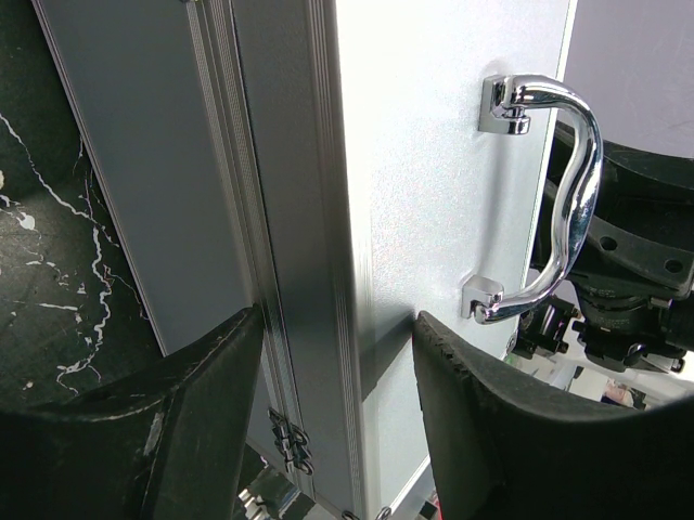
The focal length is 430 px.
The camera is separated from the handle at (564,195) by 15.6 cm.
Looking through the camera, the hinge at (284,440) is about 17.4 cm away.
Point (493,159) sits 15.3 cm from the camera.
Given point (502,465) and point (267,243), the farther one from the lens is point (267,243).
Point (545,221) appears at a camera distance of 25.3 cm.
Of the pair point (658,124) and point (433,453), the one farther out is point (658,124).
